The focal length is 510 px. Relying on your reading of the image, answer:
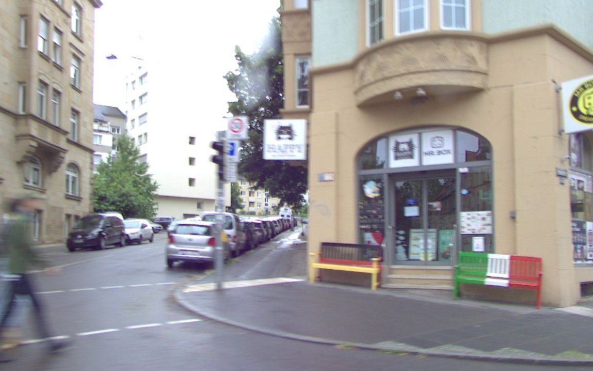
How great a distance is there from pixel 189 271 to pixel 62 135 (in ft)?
58.6

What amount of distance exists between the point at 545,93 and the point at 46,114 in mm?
24214

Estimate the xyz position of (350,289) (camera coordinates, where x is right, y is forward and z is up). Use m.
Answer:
(1.12, 10.84, -2.10)

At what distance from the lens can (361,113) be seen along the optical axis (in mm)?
12629

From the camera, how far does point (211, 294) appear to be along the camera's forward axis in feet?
31.0

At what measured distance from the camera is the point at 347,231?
12.5 metres

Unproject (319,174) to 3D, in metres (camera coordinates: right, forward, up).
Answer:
(0.53, 12.77, 0.25)

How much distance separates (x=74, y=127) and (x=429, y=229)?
26320 mm

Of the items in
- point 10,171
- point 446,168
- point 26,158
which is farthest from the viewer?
point 26,158

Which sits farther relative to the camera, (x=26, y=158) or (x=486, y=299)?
(x=26, y=158)

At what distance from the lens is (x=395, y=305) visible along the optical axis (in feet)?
29.4

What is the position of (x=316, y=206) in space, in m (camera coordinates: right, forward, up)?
(0.45, 12.68, -0.52)

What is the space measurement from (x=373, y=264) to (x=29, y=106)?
2095 centimetres

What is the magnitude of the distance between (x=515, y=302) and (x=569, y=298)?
1.06 metres

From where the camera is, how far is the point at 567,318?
29.6 ft

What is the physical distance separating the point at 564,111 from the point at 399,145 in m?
3.27

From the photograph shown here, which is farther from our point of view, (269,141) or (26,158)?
(26,158)

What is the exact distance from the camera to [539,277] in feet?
34.9

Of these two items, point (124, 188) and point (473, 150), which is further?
point (124, 188)

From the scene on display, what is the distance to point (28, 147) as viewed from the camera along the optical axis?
81.3ft

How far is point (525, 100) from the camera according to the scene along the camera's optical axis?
11.2 m

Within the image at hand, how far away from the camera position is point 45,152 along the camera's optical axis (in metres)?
27.6

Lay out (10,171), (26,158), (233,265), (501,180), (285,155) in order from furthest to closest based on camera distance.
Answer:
(26,158) > (10,171) > (233,265) > (285,155) > (501,180)
